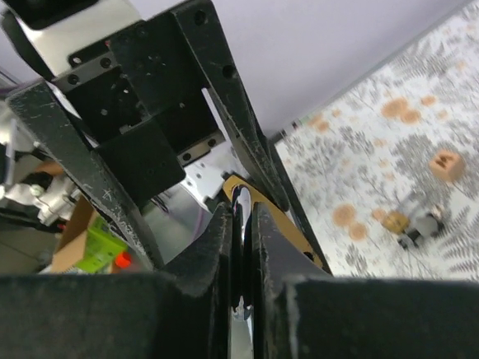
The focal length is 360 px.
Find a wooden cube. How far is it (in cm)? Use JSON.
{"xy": [446, 165], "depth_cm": 46.6}
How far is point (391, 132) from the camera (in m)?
0.597
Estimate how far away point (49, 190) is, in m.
1.332
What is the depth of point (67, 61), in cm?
19.1
